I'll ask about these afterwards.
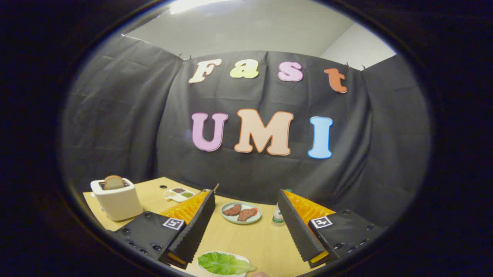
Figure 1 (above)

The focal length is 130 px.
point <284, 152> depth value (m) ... 0.78
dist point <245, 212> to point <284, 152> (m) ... 0.47
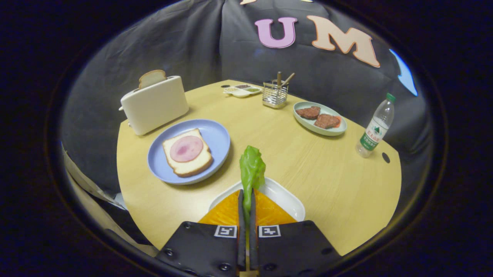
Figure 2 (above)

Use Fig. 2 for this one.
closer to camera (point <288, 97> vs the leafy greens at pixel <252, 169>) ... leafy greens at pixel <252, 169>
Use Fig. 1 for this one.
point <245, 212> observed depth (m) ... 0.54
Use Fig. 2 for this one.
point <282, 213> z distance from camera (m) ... 0.09
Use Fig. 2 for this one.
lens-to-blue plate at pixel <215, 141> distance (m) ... 0.29
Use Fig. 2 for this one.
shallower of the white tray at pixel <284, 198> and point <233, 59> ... white tray at pixel <284, 198>
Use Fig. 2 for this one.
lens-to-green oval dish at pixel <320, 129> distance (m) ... 0.32
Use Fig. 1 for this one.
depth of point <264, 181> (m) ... 0.79
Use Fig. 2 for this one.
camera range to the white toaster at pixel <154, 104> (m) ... 0.28
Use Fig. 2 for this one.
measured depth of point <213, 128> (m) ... 0.32
